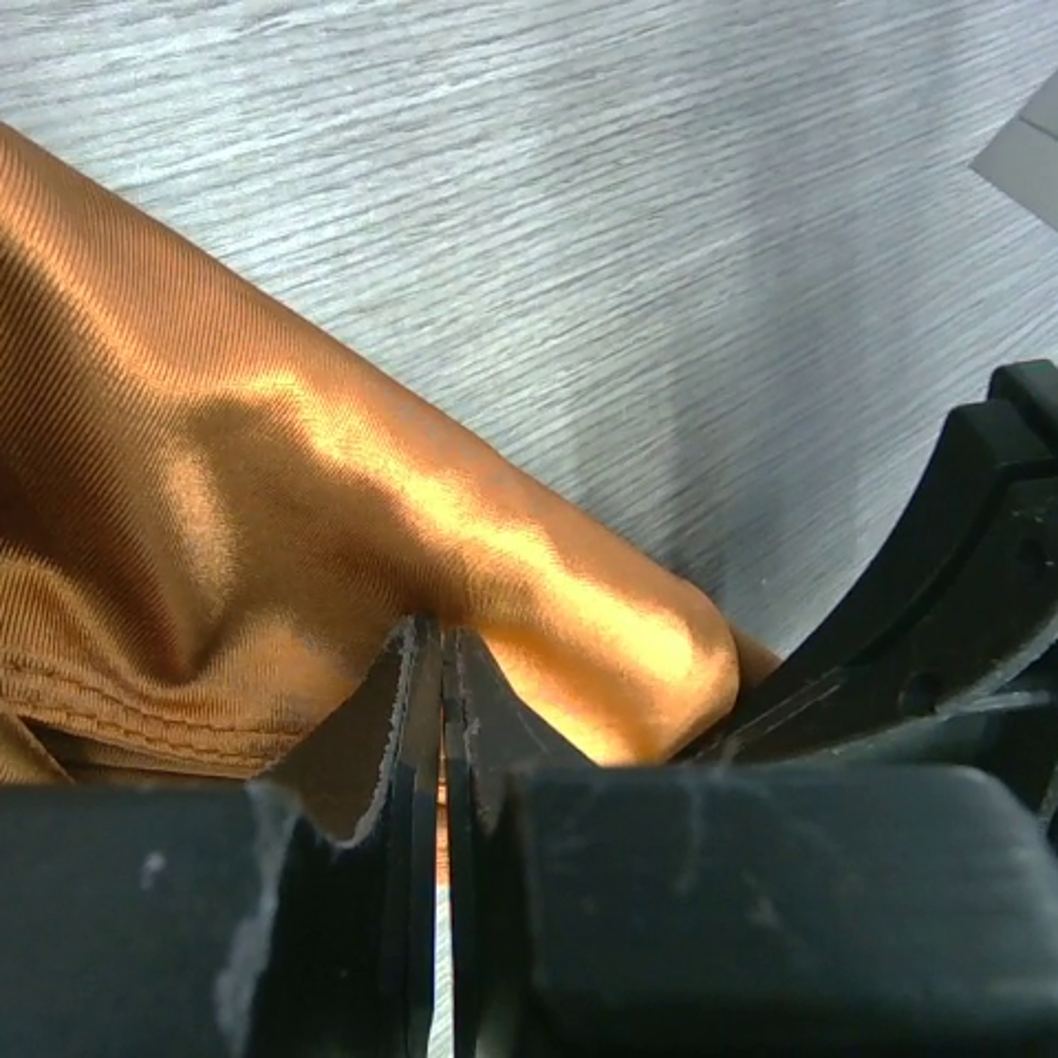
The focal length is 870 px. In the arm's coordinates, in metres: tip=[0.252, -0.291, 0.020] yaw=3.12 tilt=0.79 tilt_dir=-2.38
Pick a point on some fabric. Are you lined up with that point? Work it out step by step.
Fabric: pixel (93, 519)
Where the gripper would land if lowered vertically: (404, 618)
Error right in the image ≈ -0.052 m
Error up in the image ≈ 0.031 m
Image right, in the arm's axes = (cos(yaw), sin(yaw)) = (cos(3.12), sin(3.12)) = (-1.000, 0.022)
Image up, in the arm's axes = (-sin(yaw), cos(yaw)) = (-0.022, -1.000)
Move = error right · image right + error up · image up = -0.052 · (-1.000, 0.022) + 0.031 · (-0.022, -1.000) = (0.051, -0.032) m
Goal = tip + move = (0.252, -0.291) + (0.051, -0.032) = (0.303, -0.323) m
Length of the move = √(0.051² + (-0.032)²) = 0.060 m
Lined up (within 0.02 m)? 0.060 ≥ 0.02, so no
